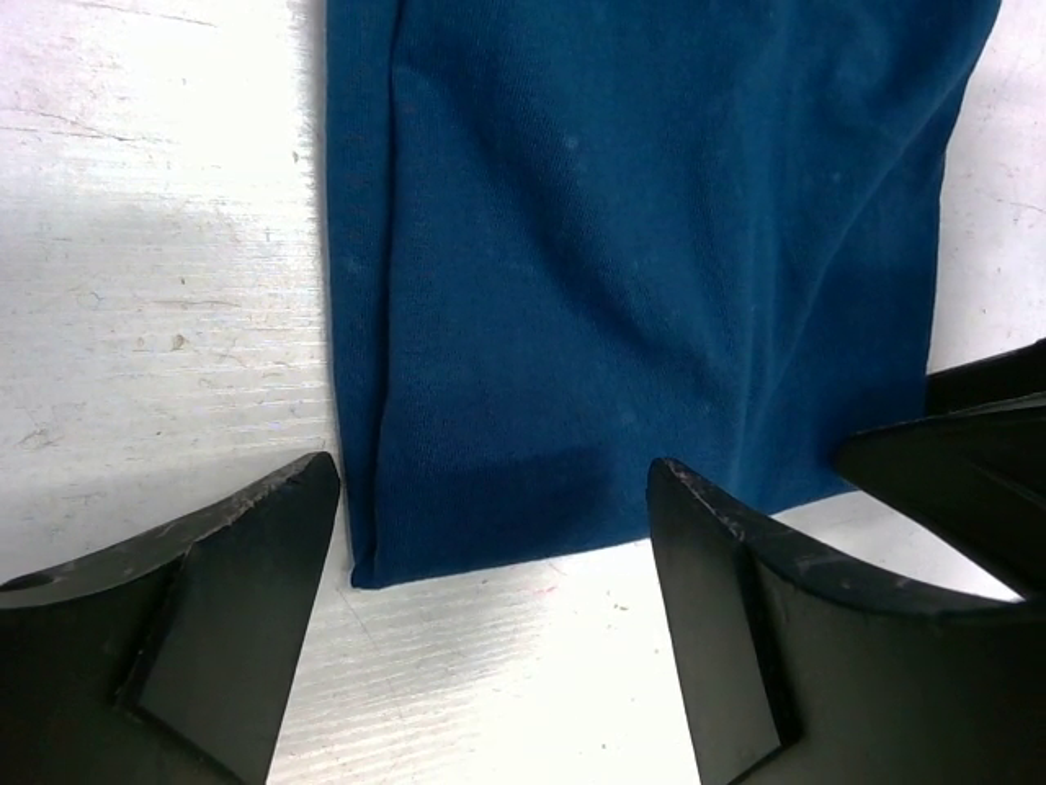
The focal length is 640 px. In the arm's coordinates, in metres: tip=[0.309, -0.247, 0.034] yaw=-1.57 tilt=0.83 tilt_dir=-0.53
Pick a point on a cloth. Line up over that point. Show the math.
Cloth: pixel (633, 229)
Going straight down, the gripper lands at: (467, 459)
Offset right in the picture ≈ 0.039 m
Offset up in the picture ≈ 0.055 m
Picture right, in the arm's axes = (cos(yaw), sin(yaw)) = (cos(-1.57), sin(-1.57)) = (0.001, -1.000)
Picture up, in the arm's axes = (-sin(yaw), cos(yaw)) = (1.000, 0.001)
Move = offset right · picture right + offset up · picture up = 0.039 · (0.001, -1.000) + 0.055 · (1.000, 0.001) = (0.055, -0.039) m
Target = tip + move = (0.309, -0.247) + (0.055, -0.039) = (0.364, -0.286) m
Distance to move = √(0.055² + (-0.039)²) = 0.067 m
Already lined up (within 0.02 m)? 0.067 ≥ 0.02, so no
